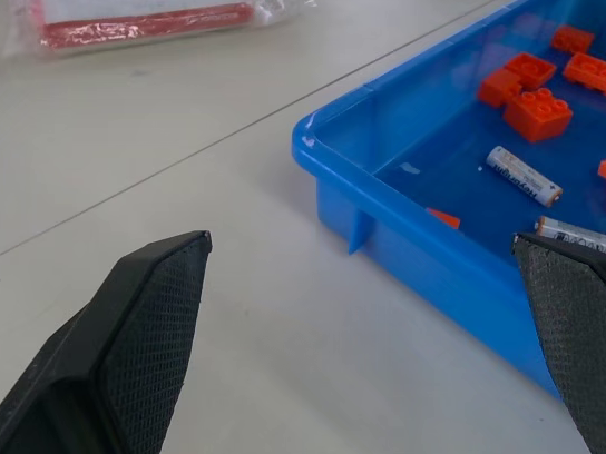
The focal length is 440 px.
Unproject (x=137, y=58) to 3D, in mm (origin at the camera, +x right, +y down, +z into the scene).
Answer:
(-131, -134, 348)

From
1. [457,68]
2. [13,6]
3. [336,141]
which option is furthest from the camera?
[13,6]

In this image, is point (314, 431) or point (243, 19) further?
point (243, 19)

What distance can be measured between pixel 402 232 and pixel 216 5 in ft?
0.988

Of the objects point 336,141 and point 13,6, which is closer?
point 336,141

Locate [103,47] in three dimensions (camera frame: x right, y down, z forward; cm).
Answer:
(-15.9, -14.4, 35.0)

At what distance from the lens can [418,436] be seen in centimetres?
17.5

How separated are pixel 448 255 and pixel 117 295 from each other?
4.78 inches

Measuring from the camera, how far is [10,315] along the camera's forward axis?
20.7cm

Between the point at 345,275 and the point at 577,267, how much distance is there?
0.154 metres

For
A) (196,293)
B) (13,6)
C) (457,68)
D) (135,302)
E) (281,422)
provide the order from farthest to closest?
1. (13,6)
2. (457,68)
3. (281,422)
4. (196,293)
5. (135,302)

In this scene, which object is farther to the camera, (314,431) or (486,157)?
(486,157)

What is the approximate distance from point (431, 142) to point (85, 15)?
285 millimetres

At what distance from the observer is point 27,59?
34.0 centimetres

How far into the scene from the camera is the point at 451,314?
0.660 feet

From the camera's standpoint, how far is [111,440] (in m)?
0.062

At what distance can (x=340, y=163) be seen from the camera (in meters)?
0.185

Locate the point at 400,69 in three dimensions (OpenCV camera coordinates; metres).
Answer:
(0.052, -0.085, 0.231)

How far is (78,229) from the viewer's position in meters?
0.240

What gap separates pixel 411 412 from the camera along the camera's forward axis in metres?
0.181

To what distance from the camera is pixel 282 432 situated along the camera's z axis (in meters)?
0.175

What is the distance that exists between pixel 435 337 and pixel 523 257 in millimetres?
118

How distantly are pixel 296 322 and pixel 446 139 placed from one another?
163 millimetres
